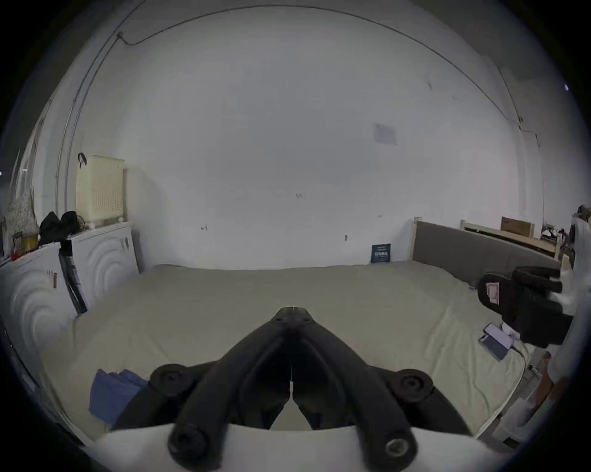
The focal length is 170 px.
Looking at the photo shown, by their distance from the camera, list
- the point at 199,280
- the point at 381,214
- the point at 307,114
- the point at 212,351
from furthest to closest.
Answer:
the point at 381,214
the point at 307,114
the point at 199,280
the point at 212,351

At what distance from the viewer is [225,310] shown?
0.62m

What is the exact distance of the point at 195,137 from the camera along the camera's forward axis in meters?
0.94

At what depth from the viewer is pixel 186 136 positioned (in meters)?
0.93

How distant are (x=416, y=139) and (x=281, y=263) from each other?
1477 millimetres

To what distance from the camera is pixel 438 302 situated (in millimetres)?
582

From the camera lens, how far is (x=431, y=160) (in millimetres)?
1120

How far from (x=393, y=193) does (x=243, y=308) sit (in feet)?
4.03

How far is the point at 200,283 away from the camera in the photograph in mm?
826

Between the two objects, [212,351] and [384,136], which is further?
[384,136]

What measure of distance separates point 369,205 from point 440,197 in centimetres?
79.8

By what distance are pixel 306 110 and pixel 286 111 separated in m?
0.14

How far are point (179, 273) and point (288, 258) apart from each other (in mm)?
727

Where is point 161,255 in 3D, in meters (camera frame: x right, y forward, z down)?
(-1.020, 1.069, 0.142)

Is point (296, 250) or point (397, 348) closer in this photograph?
point (397, 348)

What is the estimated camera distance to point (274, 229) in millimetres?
1115

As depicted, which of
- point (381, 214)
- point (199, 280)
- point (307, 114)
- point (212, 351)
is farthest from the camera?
point (381, 214)

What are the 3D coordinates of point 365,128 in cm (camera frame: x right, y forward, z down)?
(50.2, 103.5, -77.9)

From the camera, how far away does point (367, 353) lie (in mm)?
407

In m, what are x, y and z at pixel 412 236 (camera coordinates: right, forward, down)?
(0.927, 1.195, -0.006)

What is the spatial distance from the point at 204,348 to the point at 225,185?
0.93m

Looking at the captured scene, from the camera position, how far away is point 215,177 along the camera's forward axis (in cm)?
101.7

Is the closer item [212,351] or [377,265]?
[212,351]
